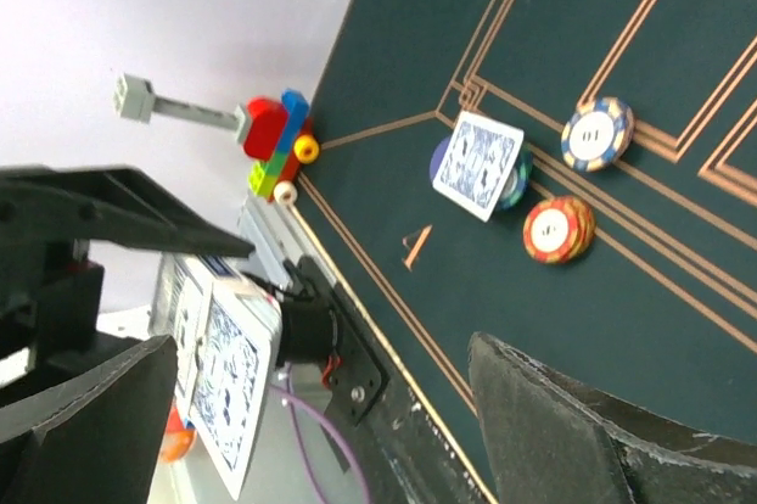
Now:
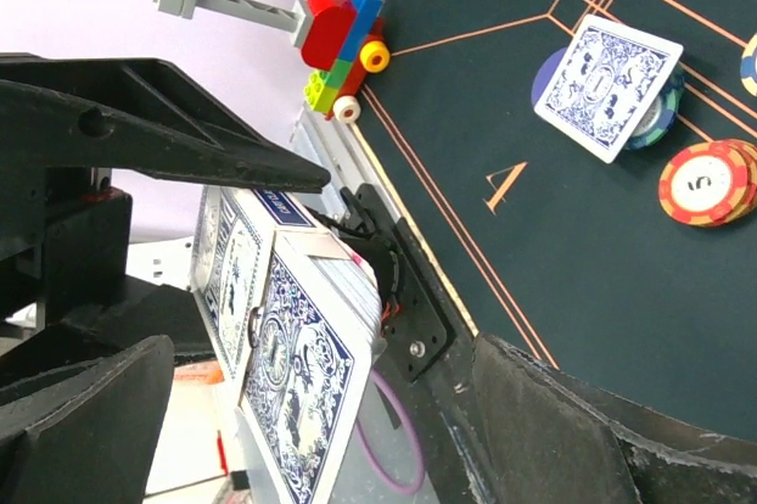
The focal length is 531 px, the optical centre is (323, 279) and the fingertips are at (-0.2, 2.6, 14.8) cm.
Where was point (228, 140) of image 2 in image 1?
[180, 222]
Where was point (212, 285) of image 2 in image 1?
[168, 329]
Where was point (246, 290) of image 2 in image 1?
[193, 326]
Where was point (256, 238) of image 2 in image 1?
[199, 287]
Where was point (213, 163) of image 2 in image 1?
[169, 238]
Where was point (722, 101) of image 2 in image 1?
[555, 170]
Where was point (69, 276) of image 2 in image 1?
[55, 327]
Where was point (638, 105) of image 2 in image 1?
[501, 176]
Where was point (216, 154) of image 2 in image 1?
[171, 231]
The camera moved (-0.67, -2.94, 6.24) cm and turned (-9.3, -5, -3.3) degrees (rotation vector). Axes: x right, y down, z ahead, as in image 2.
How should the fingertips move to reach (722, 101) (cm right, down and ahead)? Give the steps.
Match in image 1: (555, 170)
Lens distortion: small
With the camera's turn undone = (555, 170) rotated by (9.3, 5, 3.3) degrees = (635, 85)
Parallax in x = 635 - 722 = -87 px
Pixels from centre = 635 - 323 = 312 px
Depth = (focal length × move right - pixels from centre × move ahead) / parallax = (531 × (-0.67) - 312 × 6.24) / (-87) = (-355.77 - 1946.88) / (-87) = -2302.65 / (-87) = 26.5 cm
Right of the camera ≈ 20.2 cm
Down from the camera ≈ -9.1 cm
From the fingertips = (right, down, depth) - fingertips = (20.2, -9.1, 26.5) - (-0.2, 2.6, 14.8) = (20.4, -11.7, 11.7) cm
Is that point where the fingertips would close? no
